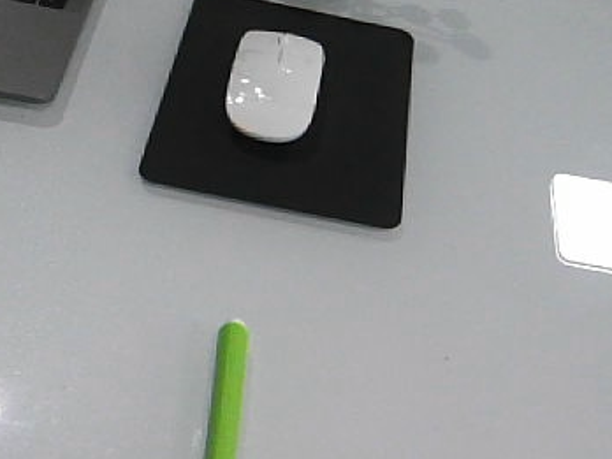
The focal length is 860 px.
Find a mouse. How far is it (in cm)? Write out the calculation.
Location: (278, 65)
Opposite edges: (229, 78), (317, 95)
Size in the image = √((317 - 229)² + (95 - 78)²) = 90 px
Actual size ≈ 5.8 cm
Distance = focal length · actual size / size in the image = 860 · 5.8 / 90 = 55.4 cm
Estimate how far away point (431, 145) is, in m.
0.583
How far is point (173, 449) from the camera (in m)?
0.422
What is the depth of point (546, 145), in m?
0.602
